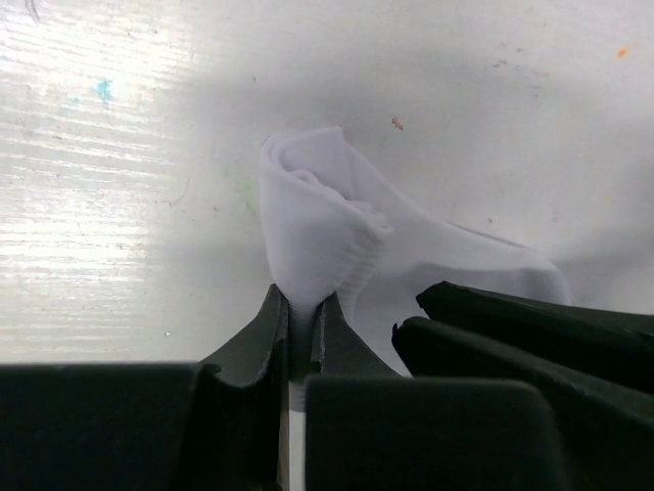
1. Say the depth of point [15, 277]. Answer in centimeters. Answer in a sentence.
Along the camera's viewing axis, point [15, 277] is 14.1 centimeters out.
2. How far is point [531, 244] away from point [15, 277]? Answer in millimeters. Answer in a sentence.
The distance of point [531, 244] from point [15, 277] is about 218 millimeters.
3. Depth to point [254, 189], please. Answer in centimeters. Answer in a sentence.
Point [254, 189] lies at roughly 15.2 centimeters from the camera.
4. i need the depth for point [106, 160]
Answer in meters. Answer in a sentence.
The camera is separated from point [106, 160] by 0.136 meters.
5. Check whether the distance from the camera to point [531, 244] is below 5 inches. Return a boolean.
false
